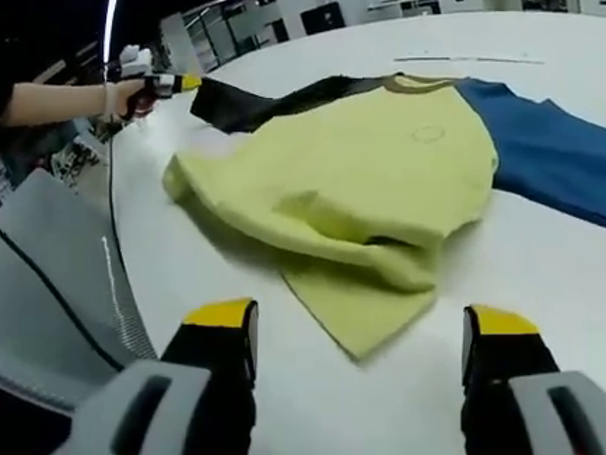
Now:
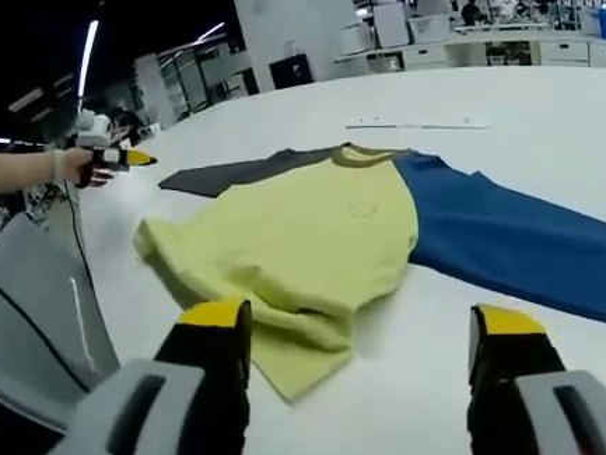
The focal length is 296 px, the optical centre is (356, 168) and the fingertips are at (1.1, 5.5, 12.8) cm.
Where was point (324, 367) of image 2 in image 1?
[402, 313]
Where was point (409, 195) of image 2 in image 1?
[478, 119]
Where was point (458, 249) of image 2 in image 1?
[542, 176]
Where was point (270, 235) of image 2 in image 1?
[323, 162]
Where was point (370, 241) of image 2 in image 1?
[445, 164]
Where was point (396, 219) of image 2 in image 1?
[469, 142]
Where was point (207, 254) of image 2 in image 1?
[250, 184]
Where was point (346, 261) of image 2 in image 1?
[419, 185]
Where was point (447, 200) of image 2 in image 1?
[520, 126]
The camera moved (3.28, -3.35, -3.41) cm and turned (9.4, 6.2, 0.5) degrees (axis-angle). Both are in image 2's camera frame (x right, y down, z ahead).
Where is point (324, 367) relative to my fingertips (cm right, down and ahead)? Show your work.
In image 1: (402, 313)
Lens distortion: too large to triangulate
Estimated depth ≈ 16.4 cm
Right of the camera ≈ -2.2 cm
Down from the camera ≈ 13.3 cm
From the fingertips = (right, down, depth) - fingertips = (-2.2, 13.3, 16.4) - (1.1, 5.5, 12.8) = (-3.3, 7.8, 3.6) cm
Between the fingers? no
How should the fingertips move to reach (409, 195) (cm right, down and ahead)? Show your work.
In image 1: (478, 119)
Lens distortion: too large to triangulate
Estimated depth ≈ 32.8 cm
Right of the camera = (x - centre x) * depth / focal length = (409 - 356) * 32.8 / 296 = 5.9 cm
Down from the camera = (y - centre y) * depth / focal length = (195 - 168) * 32.8 / 296 = 3.0 cm
From the fingertips = (right, down, depth) - fingertips = (5.9, 3.0, 32.8) - (1.1, 5.5, 12.8) = (4.8, -2.5, 20.0) cm
Between the fingers? no
